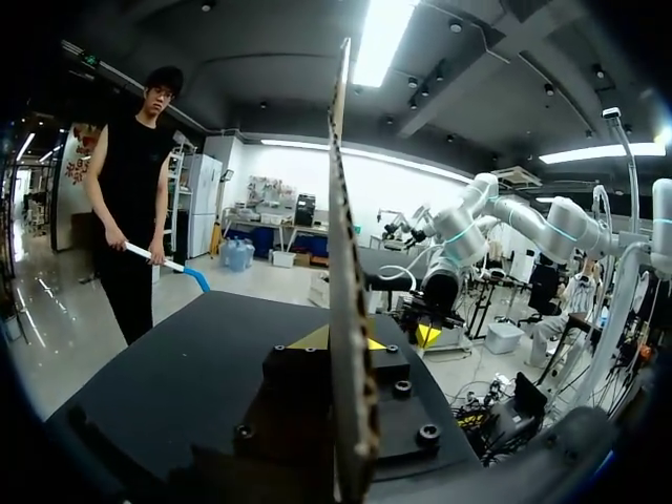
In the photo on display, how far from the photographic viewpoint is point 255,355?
42.0cm

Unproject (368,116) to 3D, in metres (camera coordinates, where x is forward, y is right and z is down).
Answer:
(4.120, 0.640, -2.789)

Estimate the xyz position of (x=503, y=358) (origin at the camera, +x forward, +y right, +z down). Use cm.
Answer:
(157.1, 168.6, 114.2)

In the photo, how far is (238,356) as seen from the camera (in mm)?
402

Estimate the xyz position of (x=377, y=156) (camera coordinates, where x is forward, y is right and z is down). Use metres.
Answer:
(4.716, 0.899, -2.046)

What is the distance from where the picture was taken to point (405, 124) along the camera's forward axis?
3659 mm

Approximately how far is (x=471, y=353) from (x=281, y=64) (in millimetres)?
4581

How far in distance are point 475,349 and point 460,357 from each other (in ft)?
1.016

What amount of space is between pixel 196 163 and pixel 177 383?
400.6 centimetres

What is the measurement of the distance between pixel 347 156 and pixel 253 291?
3.510 meters

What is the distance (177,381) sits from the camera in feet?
0.872

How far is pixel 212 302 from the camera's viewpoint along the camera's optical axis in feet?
2.011

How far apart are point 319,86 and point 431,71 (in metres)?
1.958

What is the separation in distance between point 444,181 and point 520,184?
2.276 metres

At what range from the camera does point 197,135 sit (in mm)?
3881

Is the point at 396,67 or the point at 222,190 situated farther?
the point at 222,190

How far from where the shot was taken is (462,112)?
303.6cm

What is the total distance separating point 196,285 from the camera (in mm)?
2432

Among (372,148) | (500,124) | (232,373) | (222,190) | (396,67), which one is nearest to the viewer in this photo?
(232,373)

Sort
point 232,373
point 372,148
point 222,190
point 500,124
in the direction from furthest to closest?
1. point 372,148
2. point 222,190
3. point 500,124
4. point 232,373

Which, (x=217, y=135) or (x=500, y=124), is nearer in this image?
(x=500, y=124)

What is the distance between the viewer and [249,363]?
38.7cm

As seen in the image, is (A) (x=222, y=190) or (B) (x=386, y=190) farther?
(B) (x=386, y=190)
